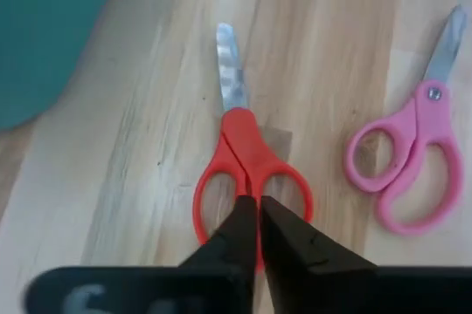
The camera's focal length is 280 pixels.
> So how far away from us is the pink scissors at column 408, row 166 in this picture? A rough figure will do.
Depth: 14 centimetres.
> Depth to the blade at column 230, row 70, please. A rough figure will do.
14 centimetres.
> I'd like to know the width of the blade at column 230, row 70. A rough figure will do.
1 centimetre wide.
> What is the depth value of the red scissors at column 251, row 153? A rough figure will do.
It's about 14 centimetres away.
